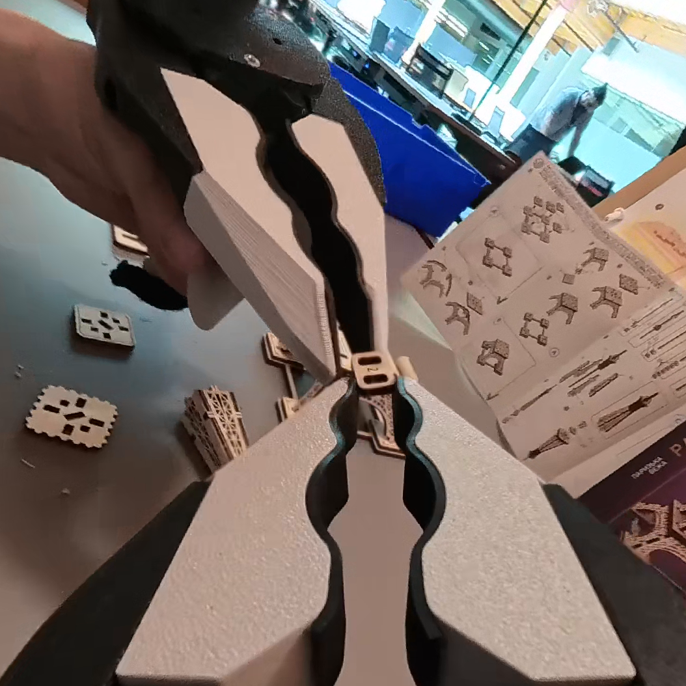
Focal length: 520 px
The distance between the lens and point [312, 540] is 78mm.
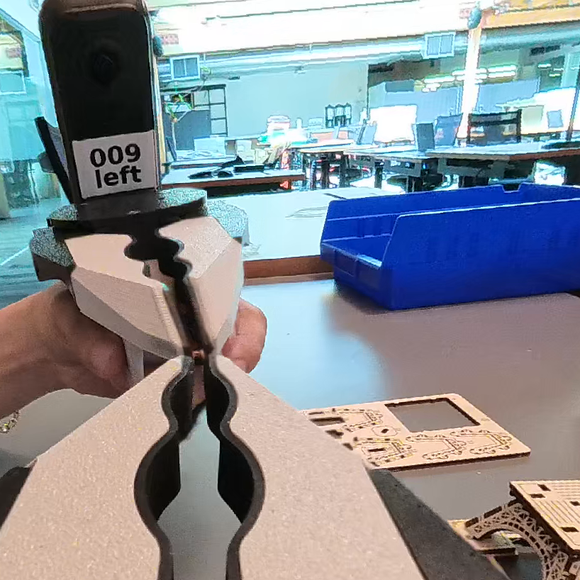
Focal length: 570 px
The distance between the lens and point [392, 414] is 401mm.
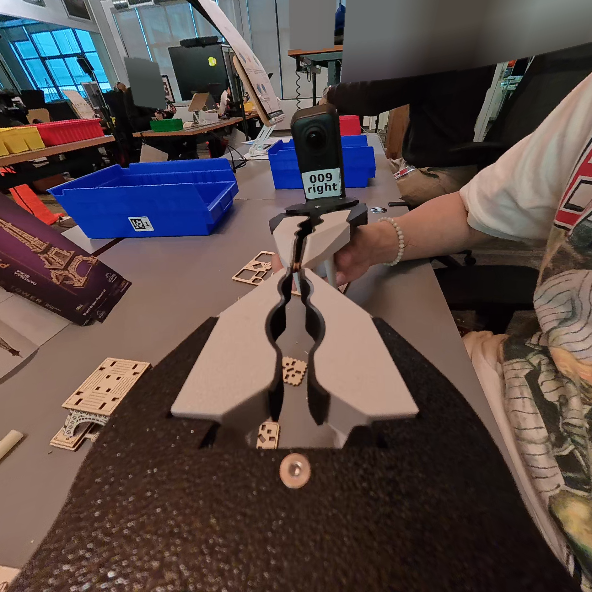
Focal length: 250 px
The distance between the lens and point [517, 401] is 226mm.
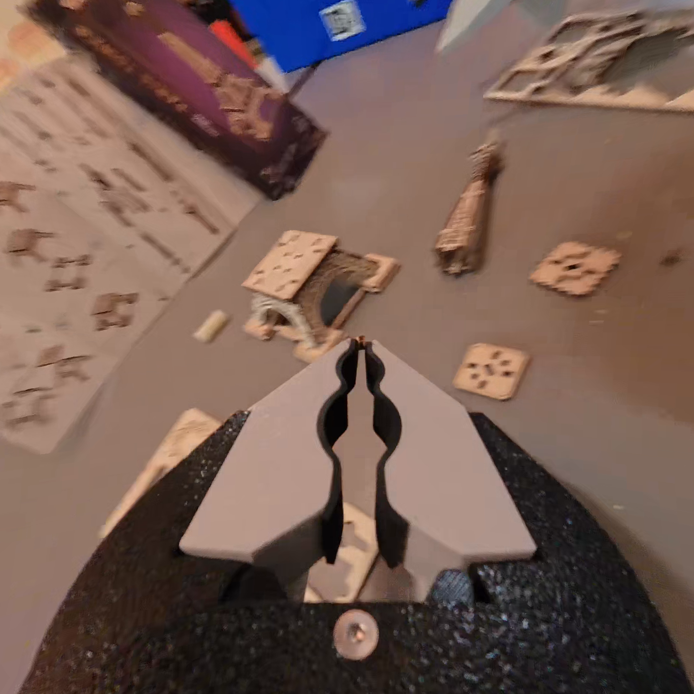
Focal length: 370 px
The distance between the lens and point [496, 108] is 285mm.
